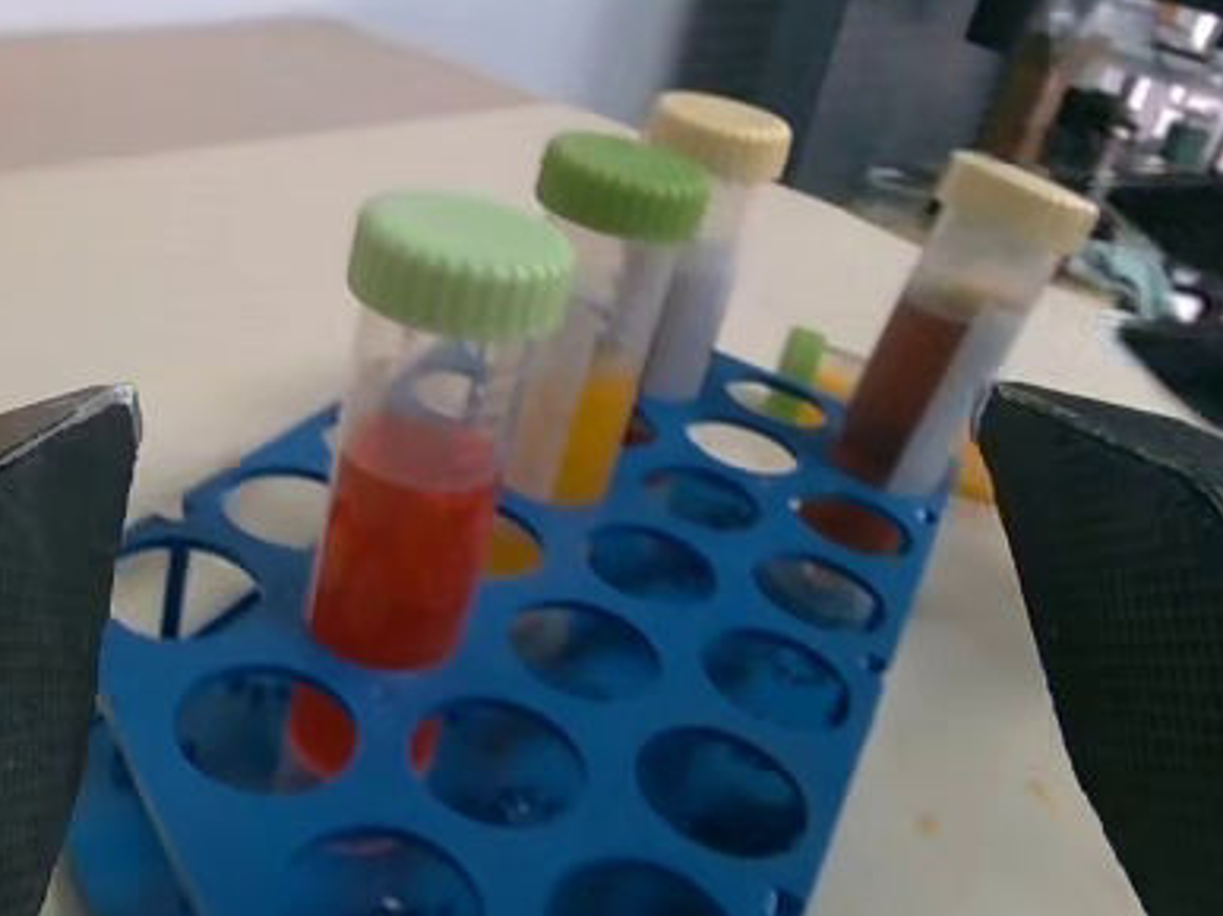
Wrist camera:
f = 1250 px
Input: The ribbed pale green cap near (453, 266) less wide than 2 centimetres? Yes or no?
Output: no
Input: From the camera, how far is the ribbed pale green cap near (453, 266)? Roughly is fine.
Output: approximately 18 centimetres
